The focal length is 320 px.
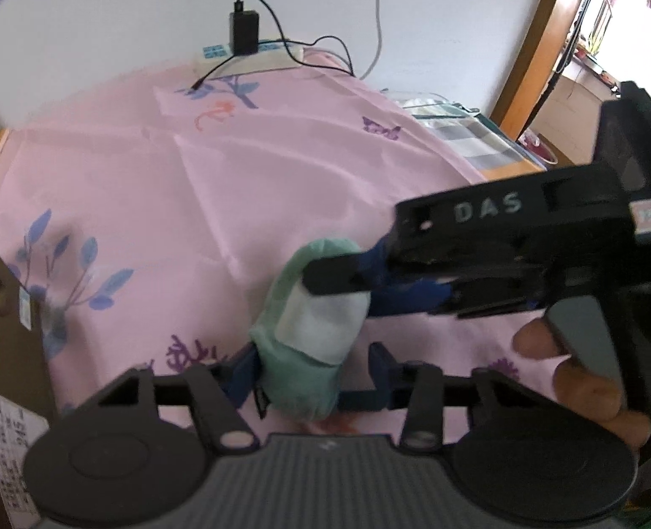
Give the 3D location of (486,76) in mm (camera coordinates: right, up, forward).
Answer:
(566, 668, 859)

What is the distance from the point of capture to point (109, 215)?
207 mm

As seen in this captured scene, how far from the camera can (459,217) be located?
86 mm

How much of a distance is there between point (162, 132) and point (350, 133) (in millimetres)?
199

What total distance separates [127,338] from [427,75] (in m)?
0.912

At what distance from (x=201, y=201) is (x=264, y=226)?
0.186 ft

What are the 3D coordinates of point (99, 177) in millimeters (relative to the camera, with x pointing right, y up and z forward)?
(-212, 83, 231)

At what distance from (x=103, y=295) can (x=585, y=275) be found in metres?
0.256

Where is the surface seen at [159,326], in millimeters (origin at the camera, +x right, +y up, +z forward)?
(-98, -36, 164)

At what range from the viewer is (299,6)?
0.438 meters

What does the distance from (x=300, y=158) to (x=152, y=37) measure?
0.387 m

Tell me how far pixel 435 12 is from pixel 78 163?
0.818 m

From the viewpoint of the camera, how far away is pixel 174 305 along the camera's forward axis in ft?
0.571

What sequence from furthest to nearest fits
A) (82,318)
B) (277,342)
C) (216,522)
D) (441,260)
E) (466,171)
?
(466,171) → (82,318) → (277,342) → (441,260) → (216,522)

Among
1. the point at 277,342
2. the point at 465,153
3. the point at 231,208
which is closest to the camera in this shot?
the point at 277,342

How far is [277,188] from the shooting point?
244 mm

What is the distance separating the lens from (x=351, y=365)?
0.168 m

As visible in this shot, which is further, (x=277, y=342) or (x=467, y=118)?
(x=467, y=118)

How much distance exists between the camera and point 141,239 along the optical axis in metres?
0.198

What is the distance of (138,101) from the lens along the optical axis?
318 mm

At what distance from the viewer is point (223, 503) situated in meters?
0.038

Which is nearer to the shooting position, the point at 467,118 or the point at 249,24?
the point at 249,24

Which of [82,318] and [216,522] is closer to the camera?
[216,522]
